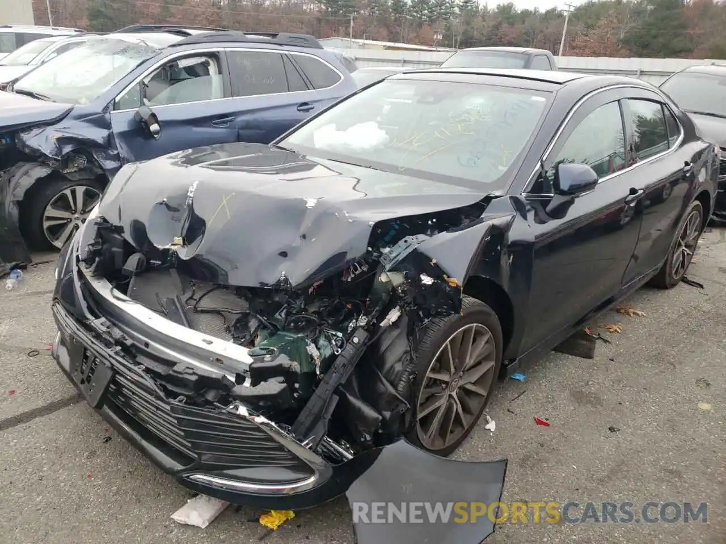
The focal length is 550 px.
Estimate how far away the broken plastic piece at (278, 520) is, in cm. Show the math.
Endpoints: (259, 517), (294, 517)
Real span ≈ 14.3 cm
Span in the image = 294 − 259 = 35 px
Distance = focal length × real span ÷ span in the image = 550 × 14.3 ÷ 35 = 224.7 cm
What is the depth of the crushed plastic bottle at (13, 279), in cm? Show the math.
Endpoints: (19, 269), (7, 290)
Real span ≈ 19.4 cm
Span in the image = √((19 − 7)² + (290 − 269)²) = 24 px
Distance = focal length × real span ÷ span in the image = 550 × 19.4 ÷ 24 = 444.6 cm
